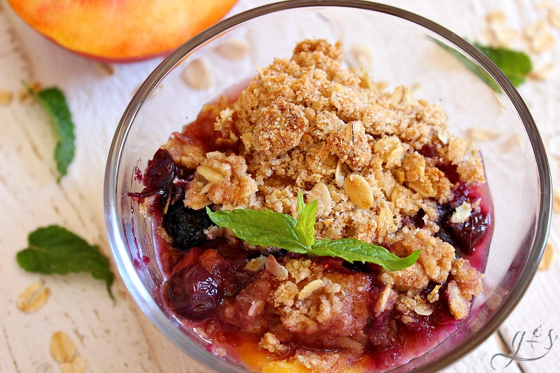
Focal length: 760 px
<question>I need the length of the mint sprig at 303,236. I need it in cm.</question>
<answer>5.0 centimetres</answer>
<question>I need the length of the green mint leaf at 362,252. I need it in cm.</question>
<answer>2.3 centimetres</answer>
<question>Set the gripper width for the cooked blueberry at 193,293: how wide is it (cm)?</question>
<answer>1.4 centimetres</answer>
